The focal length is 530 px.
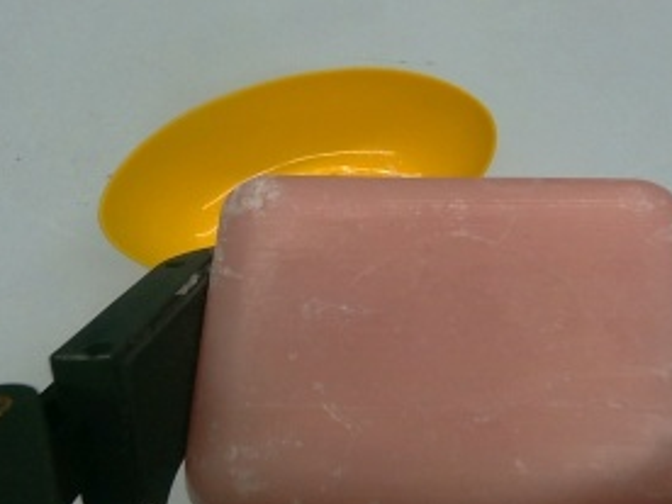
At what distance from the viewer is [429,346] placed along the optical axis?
0.238 ft

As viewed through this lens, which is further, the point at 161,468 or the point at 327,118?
the point at 327,118

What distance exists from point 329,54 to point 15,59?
157 millimetres

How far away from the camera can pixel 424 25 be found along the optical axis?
0.279m

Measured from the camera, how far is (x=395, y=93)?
0.190 metres

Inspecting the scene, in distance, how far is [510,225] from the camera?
0.253 ft

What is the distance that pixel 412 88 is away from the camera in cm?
18.7

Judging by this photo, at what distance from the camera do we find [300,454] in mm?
70

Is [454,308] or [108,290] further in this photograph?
[108,290]

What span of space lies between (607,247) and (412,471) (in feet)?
0.140

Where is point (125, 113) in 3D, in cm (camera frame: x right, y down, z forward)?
(-9.8, -6.5, 25.9)

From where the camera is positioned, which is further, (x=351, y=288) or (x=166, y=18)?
(x=166, y=18)

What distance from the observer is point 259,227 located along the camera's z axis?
8.1 cm

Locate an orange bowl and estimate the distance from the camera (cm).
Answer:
(303, 147), 20.1 cm

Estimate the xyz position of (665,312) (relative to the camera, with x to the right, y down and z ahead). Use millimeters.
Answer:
(47, 9, 71)

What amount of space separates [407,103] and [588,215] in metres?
0.125

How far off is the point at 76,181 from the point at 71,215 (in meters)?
0.018

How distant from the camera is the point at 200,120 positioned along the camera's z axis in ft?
0.602
